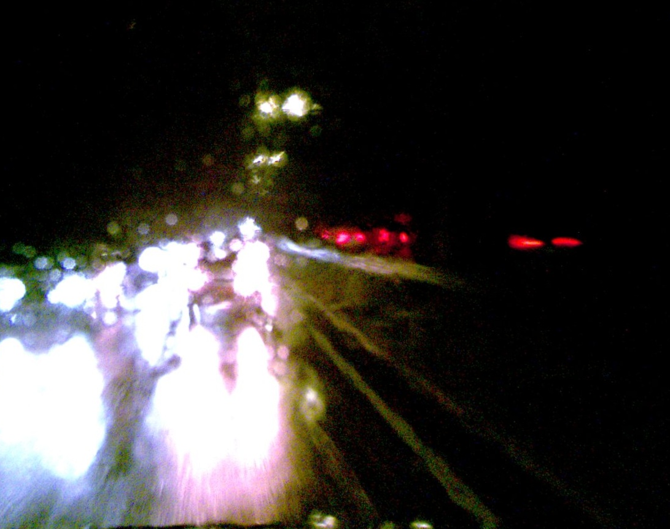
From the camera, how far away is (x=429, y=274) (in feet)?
35.8

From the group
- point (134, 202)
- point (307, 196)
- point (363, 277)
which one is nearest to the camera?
point (363, 277)

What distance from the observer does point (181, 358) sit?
7.60m

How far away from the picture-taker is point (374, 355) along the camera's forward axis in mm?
7381

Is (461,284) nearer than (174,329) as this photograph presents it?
Yes

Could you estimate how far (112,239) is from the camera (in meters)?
55.2

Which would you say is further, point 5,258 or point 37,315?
point 5,258

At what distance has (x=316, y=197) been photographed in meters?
23.8

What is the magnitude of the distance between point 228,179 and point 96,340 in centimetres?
440

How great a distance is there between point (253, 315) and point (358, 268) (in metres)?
3.72

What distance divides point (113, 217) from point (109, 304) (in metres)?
47.4

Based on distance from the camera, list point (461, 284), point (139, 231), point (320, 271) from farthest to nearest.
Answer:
point (139, 231), point (320, 271), point (461, 284)

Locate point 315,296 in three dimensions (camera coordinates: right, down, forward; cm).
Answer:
(-51, 75, 1348)

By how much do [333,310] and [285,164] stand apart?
29053 millimetres

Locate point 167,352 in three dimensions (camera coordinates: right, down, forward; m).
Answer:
(-2.44, 1.31, 7.97)

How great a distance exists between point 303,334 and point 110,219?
169 ft

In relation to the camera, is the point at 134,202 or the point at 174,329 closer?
the point at 174,329

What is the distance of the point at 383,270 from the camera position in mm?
12424

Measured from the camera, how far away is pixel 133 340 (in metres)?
8.73

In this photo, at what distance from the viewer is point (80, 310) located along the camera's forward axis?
9.76 m

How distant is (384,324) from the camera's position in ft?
29.8

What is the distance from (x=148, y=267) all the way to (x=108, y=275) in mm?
9268

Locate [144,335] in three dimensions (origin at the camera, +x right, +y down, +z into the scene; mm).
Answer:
(-3289, 1251, 9288)
